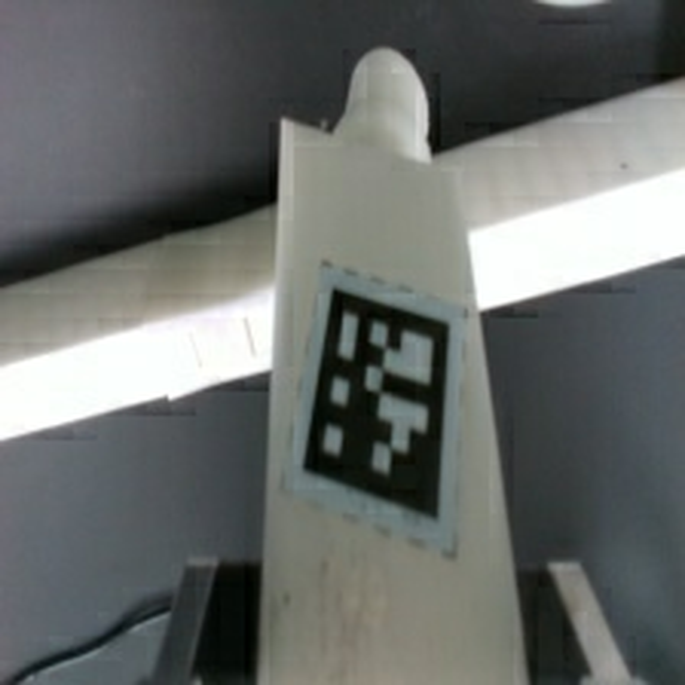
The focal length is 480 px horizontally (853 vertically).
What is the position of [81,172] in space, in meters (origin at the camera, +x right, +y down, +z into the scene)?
(-0.099, -0.035, 0.181)

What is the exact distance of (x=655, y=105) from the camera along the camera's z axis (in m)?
0.168

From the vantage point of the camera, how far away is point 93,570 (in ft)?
0.916

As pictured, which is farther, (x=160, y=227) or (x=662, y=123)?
(x=160, y=227)

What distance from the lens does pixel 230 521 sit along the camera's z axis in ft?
0.868

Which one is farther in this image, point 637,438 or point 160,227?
point 637,438

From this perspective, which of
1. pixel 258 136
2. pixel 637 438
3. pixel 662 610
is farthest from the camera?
pixel 662 610

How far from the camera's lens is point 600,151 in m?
0.163

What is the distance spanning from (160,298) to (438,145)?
0.351 ft

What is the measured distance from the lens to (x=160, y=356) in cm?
17.4

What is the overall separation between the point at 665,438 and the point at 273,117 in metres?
0.215

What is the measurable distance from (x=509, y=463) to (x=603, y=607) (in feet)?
0.373

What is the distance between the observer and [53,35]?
161 mm

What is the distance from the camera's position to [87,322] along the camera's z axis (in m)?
0.178

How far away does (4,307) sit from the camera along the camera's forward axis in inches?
7.55

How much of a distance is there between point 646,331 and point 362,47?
150mm

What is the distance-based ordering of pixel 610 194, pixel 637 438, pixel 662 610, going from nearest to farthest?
pixel 610 194 → pixel 637 438 → pixel 662 610

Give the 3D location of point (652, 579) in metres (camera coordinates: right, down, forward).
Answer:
(0.187, 0.084, 0.297)

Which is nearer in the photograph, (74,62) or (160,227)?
(74,62)

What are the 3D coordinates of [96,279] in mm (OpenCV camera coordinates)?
(-98, -13, 189)

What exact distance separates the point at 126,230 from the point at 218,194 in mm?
39

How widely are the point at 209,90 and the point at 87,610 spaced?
220 mm

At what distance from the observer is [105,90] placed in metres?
0.169
